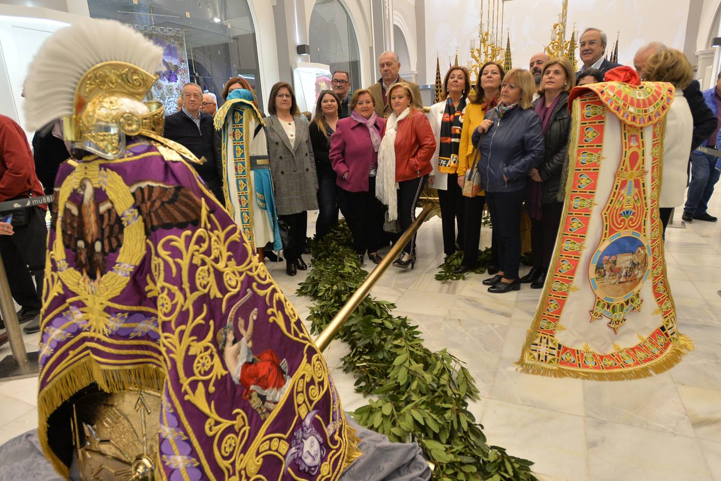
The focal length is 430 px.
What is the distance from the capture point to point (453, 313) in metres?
3.13

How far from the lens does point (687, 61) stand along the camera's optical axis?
2.40 meters

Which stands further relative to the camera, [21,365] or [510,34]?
[510,34]

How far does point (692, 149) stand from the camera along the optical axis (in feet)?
9.00

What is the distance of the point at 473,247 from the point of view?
3871 mm

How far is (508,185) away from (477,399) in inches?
63.8

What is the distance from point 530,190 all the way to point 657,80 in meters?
1.06

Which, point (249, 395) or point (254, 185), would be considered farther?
point (254, 185)

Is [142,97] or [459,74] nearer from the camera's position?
[142,97]

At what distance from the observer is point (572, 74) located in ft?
9.73

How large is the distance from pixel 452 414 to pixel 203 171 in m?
2.93

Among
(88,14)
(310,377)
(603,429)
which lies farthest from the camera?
(88,14)

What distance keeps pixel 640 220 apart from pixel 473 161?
4.59ft

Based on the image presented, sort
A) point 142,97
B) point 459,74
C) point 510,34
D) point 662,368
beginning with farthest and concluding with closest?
point 510,34, point 459,74, point 662,368, point 142,97

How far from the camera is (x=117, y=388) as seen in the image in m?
1.07

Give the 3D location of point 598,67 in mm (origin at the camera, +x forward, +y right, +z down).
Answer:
(3768, 2084, -1515)

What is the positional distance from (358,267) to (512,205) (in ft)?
4.67

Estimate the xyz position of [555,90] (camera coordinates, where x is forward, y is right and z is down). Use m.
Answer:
(3.04, 1.37, -1.06)

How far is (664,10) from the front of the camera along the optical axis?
1075 cm

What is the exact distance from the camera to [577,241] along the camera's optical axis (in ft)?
7.59

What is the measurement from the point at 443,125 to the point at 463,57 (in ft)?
36.0

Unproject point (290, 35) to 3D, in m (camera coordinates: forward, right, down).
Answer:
(8.82, -1.44, -4.22)

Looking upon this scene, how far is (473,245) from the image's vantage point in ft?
12.7
